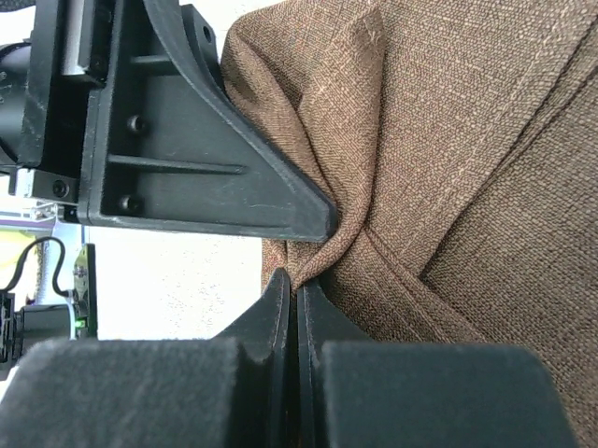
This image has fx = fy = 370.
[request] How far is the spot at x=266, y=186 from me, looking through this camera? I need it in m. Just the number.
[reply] 0.126
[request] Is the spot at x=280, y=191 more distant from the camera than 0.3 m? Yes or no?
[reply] No.
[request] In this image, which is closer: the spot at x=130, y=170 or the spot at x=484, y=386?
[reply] spot at x=484, y=386
